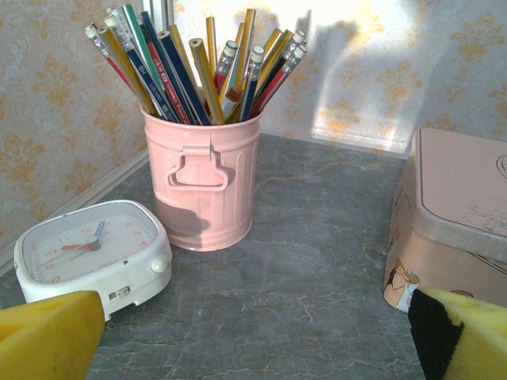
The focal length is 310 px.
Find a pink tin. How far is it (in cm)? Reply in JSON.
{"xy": [203, 165], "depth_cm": 22.2}
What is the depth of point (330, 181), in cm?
38.2
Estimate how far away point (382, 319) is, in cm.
22.4
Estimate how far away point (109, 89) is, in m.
0.419
